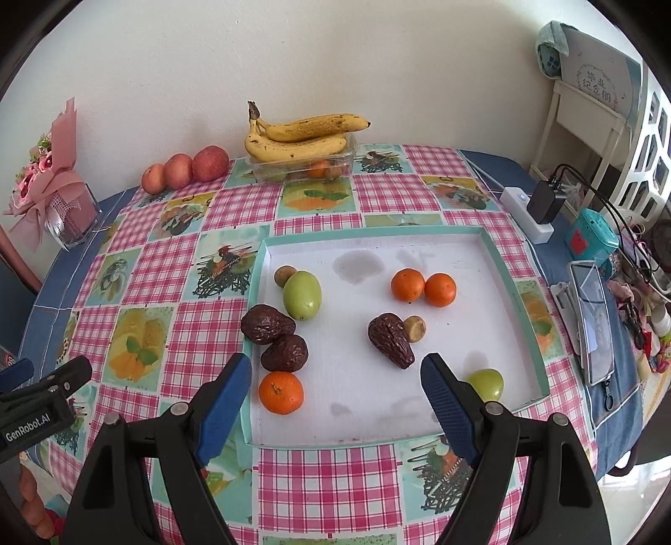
depth of point (233, 208)	37.4cm.
point (396, 105) depth	41.7cm.
depth reading for point (182, 111)	38.3cm.
lens-to-point (222, 216) distance	36.3cm.
